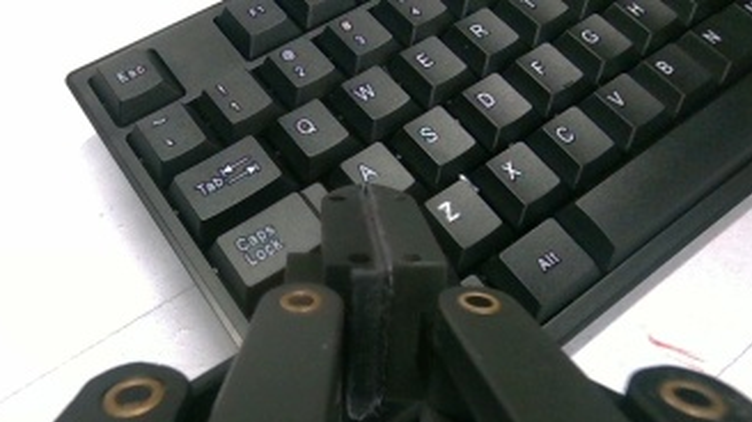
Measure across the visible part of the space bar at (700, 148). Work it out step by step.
Physical size ≈ 1.7 cm
Opposite edges: (683, 124), (724, 180)
Apparent size = √((724 − 683)² + (180 − 124)²) = 69 px
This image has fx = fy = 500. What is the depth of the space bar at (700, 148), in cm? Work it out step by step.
Distance from the camera = focal length × physical size ÷ apparent size = 500 × 1.7 ÷ 69 = 12.3 cm
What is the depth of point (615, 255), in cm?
11.0
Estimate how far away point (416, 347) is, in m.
0.080
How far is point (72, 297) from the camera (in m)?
0.122
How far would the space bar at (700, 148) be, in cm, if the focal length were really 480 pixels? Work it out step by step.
Distance from the camera = focal length × physical size ÷ apparent size = 480 × 1.7 ÷ 69 = 11.8 cm
